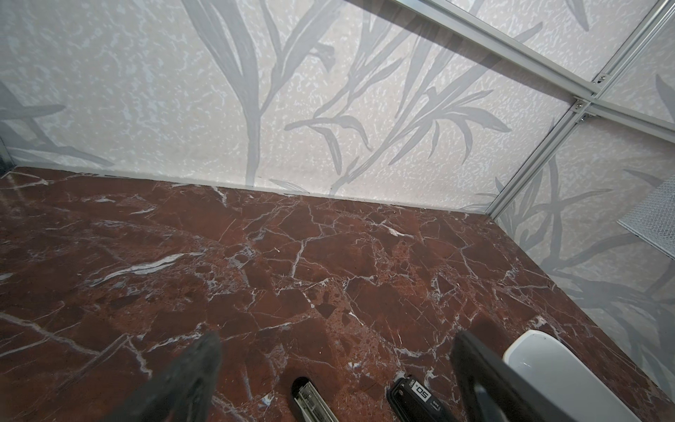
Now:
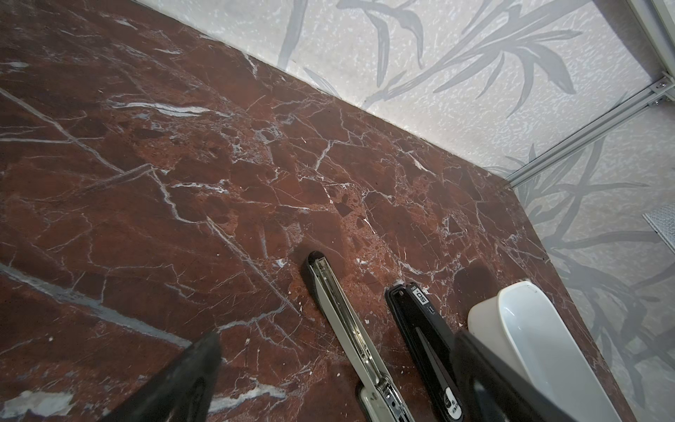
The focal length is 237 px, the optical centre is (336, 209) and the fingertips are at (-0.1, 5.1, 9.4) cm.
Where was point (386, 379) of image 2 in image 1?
out of view
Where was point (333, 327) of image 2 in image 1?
out of view
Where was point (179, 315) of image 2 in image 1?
out of view
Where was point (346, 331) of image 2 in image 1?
out of view
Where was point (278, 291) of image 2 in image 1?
out of view
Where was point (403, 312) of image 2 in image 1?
[409, 415]
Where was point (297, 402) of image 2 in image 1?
out of view
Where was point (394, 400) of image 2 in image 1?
out of view
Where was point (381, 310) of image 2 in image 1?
[386, 418]
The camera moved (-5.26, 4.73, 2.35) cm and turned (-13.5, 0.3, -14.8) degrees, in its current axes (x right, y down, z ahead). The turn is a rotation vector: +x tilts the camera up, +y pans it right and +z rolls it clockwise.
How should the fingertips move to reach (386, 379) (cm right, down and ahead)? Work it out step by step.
Match in image 1: out of view, so can't triangulate
Depth ≈ 23.7 cm
Right of the camera ≈ 5.0 cm
Down from the camera ≈ 15.9 cm
Offset = (right, down, depth) - fingertips = (5.0, 15.9, 23.7) - (-0.1, 5.1, 9.4) = (5.1, 10.8, 14.3) cm
Between the fingers? no
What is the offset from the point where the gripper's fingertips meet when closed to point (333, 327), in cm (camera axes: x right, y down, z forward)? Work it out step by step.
Match in image 1: out of view, so can't triangulate
Depth ≈ 25.4 cm
Right of the camera ≈ -0.3 cm
Down from the camera ≈ 11.8 cm
Offset = (right, down, depth) - fingertips = (-0.3, 11.8, 25.4) - (-0.1, 5.1, 9.4) = (-0.2, 6.7, 16.0) cm
Between the fingers? no
